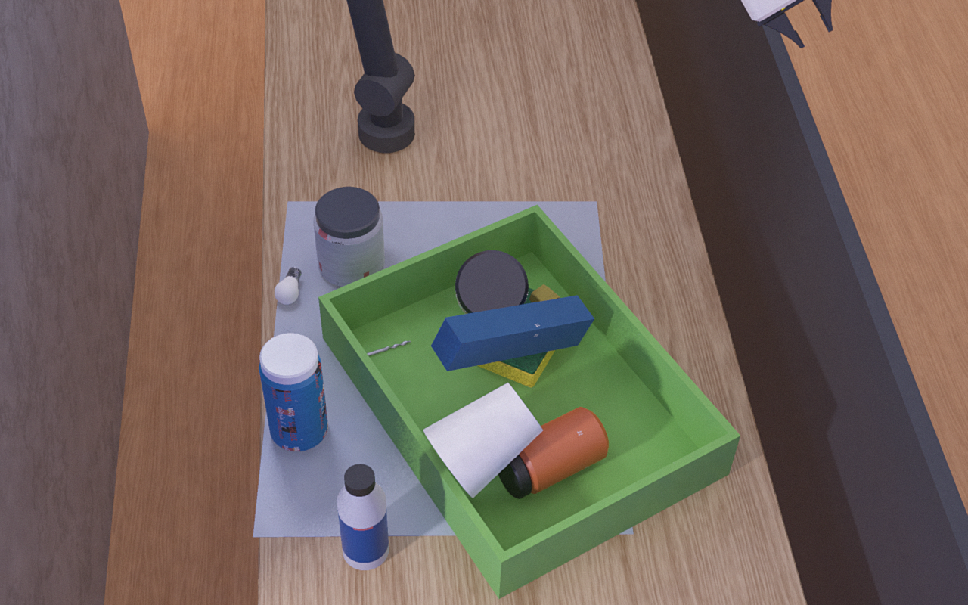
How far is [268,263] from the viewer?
1660 mm

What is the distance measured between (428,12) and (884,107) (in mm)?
1589

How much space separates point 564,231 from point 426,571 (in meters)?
0.520

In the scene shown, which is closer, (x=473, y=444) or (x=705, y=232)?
(x=473, y=444)

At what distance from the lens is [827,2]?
1420mm

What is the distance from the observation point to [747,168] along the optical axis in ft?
6.009

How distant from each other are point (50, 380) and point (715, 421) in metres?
1.078

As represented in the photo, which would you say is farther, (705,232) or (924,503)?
(705,232)

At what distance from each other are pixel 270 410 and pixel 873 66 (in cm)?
232.4

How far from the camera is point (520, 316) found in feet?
4.820

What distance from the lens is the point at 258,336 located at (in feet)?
8.819

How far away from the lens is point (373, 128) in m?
1.776

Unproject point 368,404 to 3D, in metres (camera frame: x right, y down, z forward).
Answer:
(-0.132, 0.116, 1.516)

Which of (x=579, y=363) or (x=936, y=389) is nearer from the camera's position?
(x=579, y=363)

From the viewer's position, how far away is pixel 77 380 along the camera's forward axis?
2195 mm

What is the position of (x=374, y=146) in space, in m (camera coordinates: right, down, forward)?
(-0.147, -0.210, 1.785)

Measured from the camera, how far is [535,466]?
140.1cm

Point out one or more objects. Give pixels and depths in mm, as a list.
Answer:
- jar [556, 453]: 1411 mm
- box [511, 332]: 1445 mm
